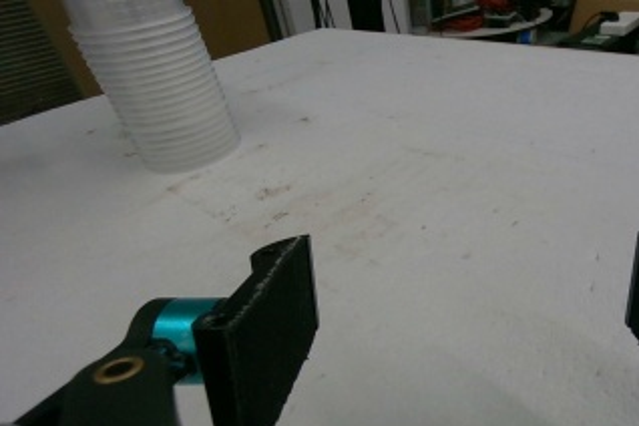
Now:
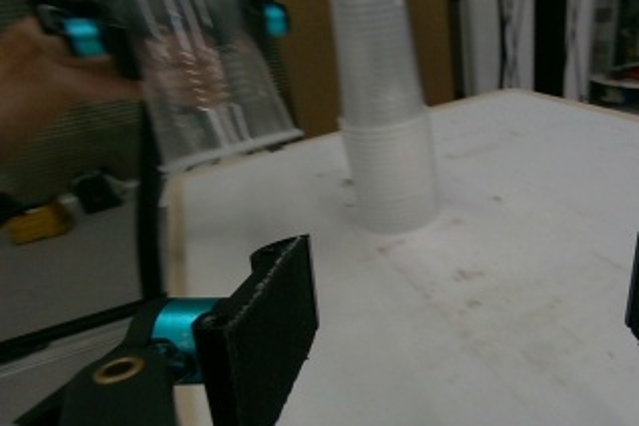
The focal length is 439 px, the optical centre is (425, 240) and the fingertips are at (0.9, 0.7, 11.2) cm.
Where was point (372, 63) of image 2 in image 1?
out of view
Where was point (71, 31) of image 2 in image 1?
out of view
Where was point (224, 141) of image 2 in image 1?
out of view
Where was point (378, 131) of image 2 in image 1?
[125, 32]
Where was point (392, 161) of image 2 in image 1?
[159, 78]
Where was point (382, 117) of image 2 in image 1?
[128, 16]
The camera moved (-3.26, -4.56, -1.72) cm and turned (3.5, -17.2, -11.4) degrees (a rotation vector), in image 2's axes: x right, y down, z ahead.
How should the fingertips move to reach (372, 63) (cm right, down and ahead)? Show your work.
In image 1: out of view, so can't triangulate
Depth by eye ~ 29.5 cm
Right of the camera = (x - centre x) * depth / focal length = (372 - 425) * 29.5 / 439 = -3.6 cm
Down from the camera = (y - centre y) * depth / focal length = (63 - 240) * 29.5 / 439 = -11.9 cm
From the fingertips = (right, down, depth) - fingertips = (-3.6, -11.9, 29.5) - (0.9, 0.7, 11.2) = (-4.5, -12.6, 18.3) cm
Between the fingers? no
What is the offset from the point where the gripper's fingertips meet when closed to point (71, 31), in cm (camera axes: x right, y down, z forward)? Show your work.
In image 1: out of view, so can't triangulate
Depth by eye ~ 18.5 cm
Right of the camera ~ -15.1 cm
Down from the camera ~ -8.9 cm
From the fingertips = (right, down, depth) - fingertips = (-15.1, -8.9, 18.5) - (0.9, 0.7, 11.2) = (-16.0, -9.6, 7.3) cm
Between the fingers? no
